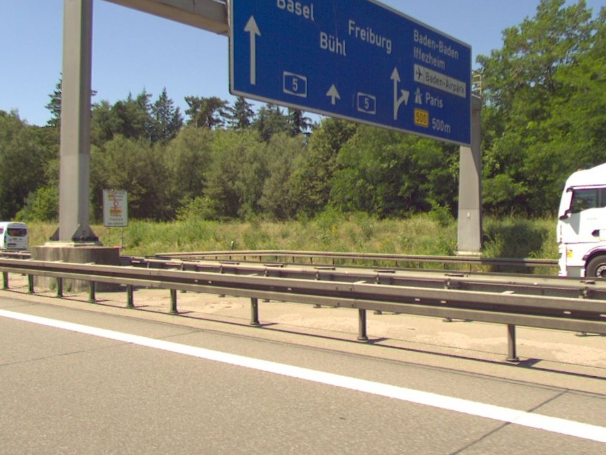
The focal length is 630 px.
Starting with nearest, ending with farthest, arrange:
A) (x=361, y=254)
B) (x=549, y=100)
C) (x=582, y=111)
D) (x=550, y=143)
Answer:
(x=361, y=254)
(x=550, y=143)
(x=549, y=100)
(x=582, y=111)

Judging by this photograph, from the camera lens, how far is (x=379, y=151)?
43404 mm

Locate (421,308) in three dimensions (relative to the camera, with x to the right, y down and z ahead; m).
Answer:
(1.29, 0.85, 6.91)

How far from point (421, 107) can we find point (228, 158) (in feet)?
172

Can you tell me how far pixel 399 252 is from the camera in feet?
105

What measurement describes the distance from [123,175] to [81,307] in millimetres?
68923

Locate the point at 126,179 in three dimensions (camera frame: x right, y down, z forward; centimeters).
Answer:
(-2124, -563, 7699)

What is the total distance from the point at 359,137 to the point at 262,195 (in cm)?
2350

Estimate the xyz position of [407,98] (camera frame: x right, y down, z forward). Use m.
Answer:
(4.07, -4.85, 24.51)

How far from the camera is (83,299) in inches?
510

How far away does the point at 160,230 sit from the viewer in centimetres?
4938

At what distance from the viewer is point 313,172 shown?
51505 millimetres

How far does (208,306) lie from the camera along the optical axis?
11701 mm

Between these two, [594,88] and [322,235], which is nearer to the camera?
[322,235]

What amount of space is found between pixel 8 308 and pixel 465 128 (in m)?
21.4

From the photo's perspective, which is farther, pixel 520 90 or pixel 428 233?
pixel 520 90

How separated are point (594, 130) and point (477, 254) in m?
11.0

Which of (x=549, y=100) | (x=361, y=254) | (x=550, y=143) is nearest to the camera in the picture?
(x=361, y=254)

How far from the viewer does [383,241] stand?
3402cm

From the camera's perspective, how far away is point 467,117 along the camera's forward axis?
28.1 metres

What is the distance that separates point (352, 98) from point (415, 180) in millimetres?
19559

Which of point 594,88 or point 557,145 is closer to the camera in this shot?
point 557,145

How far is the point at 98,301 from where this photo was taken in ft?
40.4
